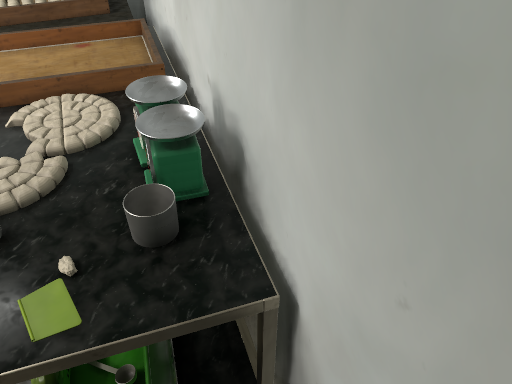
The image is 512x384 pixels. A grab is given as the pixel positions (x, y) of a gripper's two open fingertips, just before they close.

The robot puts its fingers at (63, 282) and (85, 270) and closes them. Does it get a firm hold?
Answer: No

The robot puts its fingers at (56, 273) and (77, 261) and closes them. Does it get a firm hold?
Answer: Yes

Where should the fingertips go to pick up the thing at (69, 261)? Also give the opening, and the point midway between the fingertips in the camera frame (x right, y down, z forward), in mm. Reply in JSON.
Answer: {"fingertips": [[54, 273], [79, 261]], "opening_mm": 51, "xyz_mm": [-386, 154, 876]}

